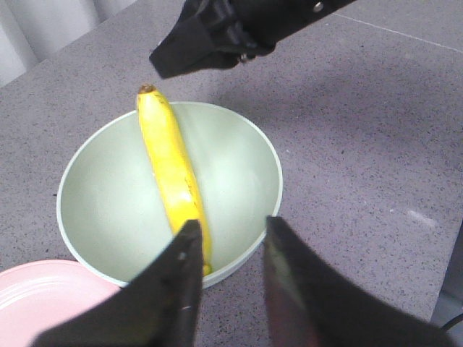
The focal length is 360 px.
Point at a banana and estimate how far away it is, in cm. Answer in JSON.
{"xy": [170, 170], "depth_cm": 34.6}
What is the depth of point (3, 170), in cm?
43.5
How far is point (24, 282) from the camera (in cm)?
33.4
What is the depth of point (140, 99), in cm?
34.8
